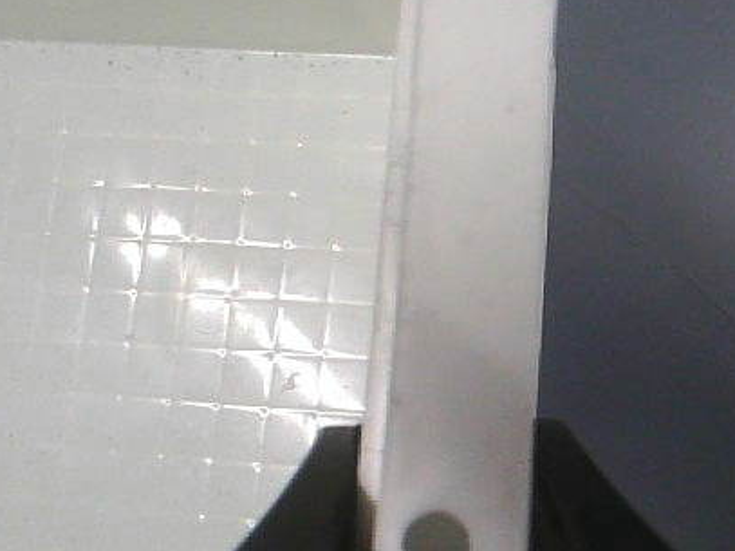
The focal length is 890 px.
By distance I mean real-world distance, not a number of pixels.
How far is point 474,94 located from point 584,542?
4.8cm

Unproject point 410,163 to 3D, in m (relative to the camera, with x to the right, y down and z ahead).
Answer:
(0.005, -0.012, 0.094)

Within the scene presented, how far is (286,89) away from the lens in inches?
12.36

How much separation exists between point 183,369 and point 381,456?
234 mm

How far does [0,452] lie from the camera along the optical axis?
1.060ft

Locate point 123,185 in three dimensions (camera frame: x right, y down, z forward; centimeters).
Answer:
(-8.5, -3.2, 32.3)

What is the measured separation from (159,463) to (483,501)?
243mm

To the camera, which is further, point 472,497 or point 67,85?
point 67,85

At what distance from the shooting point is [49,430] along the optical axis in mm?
321

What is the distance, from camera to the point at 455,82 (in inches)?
3.76

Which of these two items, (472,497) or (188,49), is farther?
(188,49)

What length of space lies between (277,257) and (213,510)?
8.6 centimetres

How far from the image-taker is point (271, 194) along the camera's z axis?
0.318 metres

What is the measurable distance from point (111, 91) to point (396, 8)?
117 millimetres

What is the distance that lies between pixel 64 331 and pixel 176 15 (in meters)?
0.116

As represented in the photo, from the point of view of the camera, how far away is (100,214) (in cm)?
32.7

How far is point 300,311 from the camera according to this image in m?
0.308

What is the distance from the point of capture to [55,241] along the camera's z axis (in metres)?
0.330

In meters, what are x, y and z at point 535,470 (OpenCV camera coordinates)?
(0.020, 0.023, 0.108)

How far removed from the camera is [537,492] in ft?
0.350

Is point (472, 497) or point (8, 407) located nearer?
point (472, 497)
